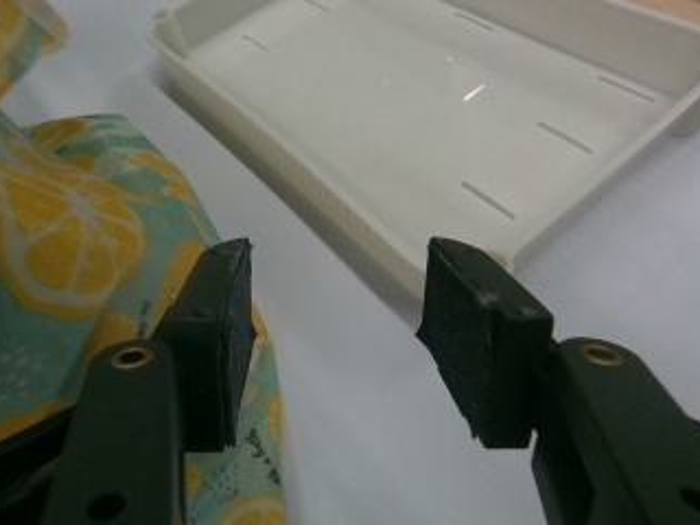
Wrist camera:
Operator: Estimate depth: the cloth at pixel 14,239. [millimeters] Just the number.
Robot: 87
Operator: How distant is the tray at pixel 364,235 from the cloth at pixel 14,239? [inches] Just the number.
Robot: 6.6
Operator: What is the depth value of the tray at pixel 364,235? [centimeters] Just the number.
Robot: 23.8
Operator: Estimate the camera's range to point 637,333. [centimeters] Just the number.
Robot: 21.9
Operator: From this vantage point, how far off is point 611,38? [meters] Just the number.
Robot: 0.294
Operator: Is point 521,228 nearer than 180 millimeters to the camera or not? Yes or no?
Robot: No
